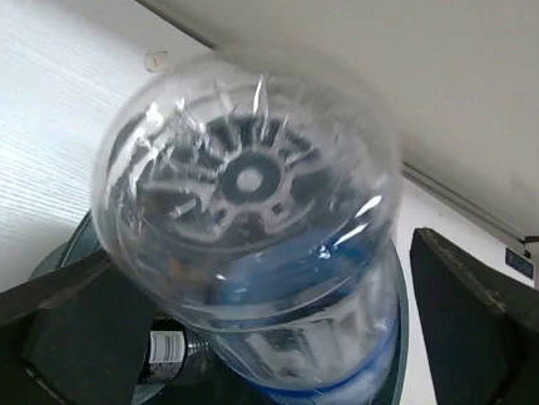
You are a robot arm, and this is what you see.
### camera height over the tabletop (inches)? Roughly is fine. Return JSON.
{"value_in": 18}

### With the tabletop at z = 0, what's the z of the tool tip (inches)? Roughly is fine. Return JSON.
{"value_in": 14}

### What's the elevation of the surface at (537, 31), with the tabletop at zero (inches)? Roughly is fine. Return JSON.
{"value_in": 11}

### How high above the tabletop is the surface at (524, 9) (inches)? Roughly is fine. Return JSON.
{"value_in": 12}

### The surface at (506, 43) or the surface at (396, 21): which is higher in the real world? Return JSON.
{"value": "surface at (506, 43)"}

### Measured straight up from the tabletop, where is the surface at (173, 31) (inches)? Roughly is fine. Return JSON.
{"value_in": 0}

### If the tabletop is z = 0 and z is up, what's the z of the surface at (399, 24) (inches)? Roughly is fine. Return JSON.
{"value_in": 8}

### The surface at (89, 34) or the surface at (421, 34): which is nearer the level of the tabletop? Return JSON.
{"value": "surface at (89, 34)"}

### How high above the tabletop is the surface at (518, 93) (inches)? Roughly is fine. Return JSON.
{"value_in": 9}

